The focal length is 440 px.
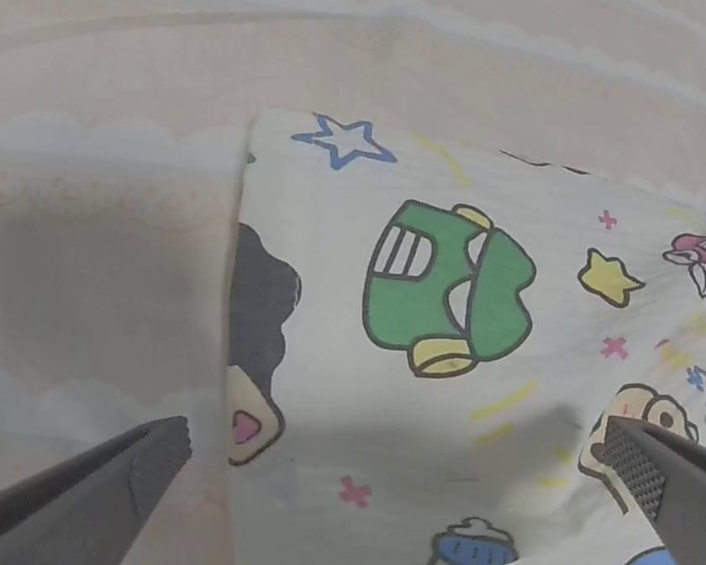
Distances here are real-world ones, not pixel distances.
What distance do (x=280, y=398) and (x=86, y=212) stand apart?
0.07 m

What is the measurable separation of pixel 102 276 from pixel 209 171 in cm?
4.3

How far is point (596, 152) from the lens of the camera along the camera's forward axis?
165mm

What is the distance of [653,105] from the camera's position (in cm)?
18.5

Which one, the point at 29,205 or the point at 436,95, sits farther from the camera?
the point at 436,95

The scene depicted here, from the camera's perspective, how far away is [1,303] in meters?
0.10

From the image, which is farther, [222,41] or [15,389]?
[222,41]

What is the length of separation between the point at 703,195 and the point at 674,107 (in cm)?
5.5

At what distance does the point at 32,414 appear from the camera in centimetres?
9.7

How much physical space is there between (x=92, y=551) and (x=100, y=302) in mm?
65

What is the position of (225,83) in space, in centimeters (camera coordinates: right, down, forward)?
(-4.3, -6.4, 13.2)

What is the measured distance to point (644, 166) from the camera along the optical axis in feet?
0.56

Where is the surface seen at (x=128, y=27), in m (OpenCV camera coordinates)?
(-0.081, -0.086, 0.128)

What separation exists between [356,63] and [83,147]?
3.82 inches

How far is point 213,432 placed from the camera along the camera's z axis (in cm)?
10.9

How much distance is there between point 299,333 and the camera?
0.11m

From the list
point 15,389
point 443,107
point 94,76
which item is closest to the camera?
point 15,389

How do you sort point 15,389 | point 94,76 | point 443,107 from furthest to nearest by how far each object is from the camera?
1. point 443,107
2. point 94,76
3. point 15,389

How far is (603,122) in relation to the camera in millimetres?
171

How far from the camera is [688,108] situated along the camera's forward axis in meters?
0.20

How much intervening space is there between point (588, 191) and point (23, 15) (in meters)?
0.22

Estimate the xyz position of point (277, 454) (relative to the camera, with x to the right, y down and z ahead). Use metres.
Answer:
(-0.019, 0.044, 0.109)

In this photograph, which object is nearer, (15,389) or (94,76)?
(15,389)
